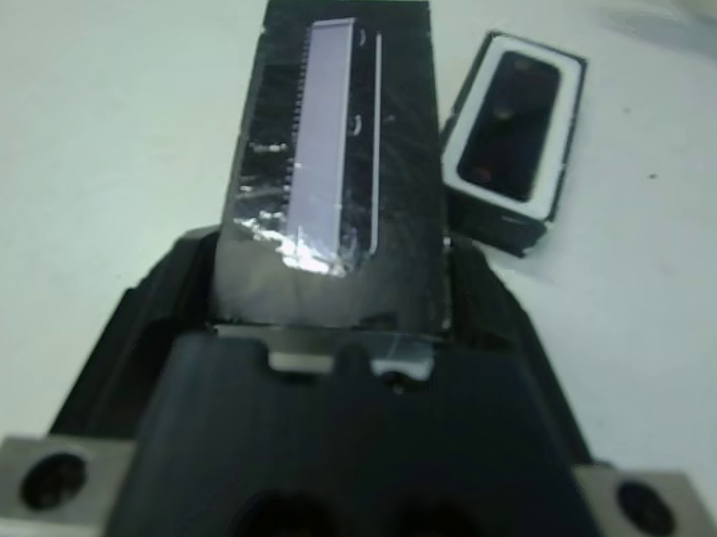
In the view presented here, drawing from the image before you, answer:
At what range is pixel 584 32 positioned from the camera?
0.241 m

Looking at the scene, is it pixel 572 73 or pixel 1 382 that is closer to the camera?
pixel 1 382

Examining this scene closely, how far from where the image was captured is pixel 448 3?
0.244m

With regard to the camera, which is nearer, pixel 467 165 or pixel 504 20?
pixel 467 165

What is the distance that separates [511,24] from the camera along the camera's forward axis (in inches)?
9.40

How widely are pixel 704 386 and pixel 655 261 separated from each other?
50 millimetres

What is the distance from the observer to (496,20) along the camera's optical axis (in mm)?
239

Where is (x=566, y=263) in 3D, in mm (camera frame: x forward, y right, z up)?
(163, 81, 2)

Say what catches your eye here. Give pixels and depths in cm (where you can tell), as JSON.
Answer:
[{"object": "box", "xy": [467, 149], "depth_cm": 15.5}, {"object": "lid", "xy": [334, 176]}]

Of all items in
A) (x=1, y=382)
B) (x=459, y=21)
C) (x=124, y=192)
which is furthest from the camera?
(x=459, y=21)

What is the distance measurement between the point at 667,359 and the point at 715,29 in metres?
0.240

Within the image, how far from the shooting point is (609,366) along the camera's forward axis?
14.5cm

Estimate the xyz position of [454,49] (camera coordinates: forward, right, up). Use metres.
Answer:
(0.223, 0.052, 0.121)

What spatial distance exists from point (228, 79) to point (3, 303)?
5.49 inches

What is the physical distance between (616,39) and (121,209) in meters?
0.282

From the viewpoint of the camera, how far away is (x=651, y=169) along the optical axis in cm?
19.3

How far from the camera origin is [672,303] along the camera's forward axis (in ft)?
0.523

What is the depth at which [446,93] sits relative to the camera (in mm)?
205
